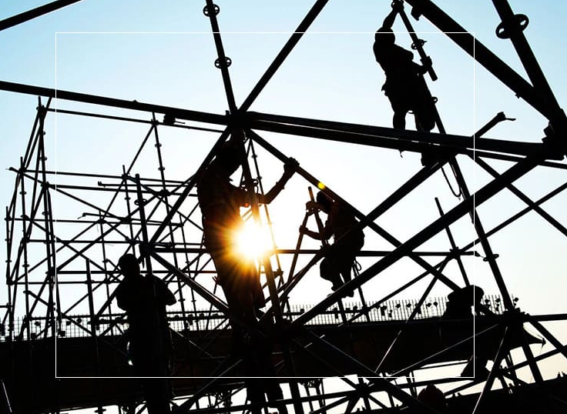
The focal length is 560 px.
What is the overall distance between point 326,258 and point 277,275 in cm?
67

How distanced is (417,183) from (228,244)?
2217 millimetres

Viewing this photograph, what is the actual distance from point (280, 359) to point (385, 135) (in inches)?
308

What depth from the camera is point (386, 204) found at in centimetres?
439

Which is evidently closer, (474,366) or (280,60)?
(280,60)

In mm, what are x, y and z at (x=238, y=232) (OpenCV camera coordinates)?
(-460, 264, 5759)

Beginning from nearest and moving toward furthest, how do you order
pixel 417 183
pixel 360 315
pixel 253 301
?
pixel 417 183 → pixel 253 301 → pixel 360 315

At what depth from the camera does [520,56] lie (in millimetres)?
2914

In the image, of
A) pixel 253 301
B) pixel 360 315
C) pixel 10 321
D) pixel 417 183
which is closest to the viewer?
pixel 417 183

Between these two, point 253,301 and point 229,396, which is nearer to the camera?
point 253,301

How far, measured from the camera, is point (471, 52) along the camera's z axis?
3108 millimetres

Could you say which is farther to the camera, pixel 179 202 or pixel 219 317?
pixel 219 317

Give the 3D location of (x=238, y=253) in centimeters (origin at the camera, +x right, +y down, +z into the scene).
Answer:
(-45, 46, 557)

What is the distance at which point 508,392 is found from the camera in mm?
5788

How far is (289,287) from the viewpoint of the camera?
577 centimetres

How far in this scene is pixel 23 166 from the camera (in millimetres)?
10704

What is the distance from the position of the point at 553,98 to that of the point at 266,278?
2673 mm

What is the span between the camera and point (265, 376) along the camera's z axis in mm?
4910

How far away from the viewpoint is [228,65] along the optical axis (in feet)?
17.9

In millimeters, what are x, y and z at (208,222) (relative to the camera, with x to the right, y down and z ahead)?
(-787, 166, 5908)

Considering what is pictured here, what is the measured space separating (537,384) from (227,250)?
10.6 ft

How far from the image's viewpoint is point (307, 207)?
6.87 meters

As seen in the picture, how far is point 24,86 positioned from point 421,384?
472 cm
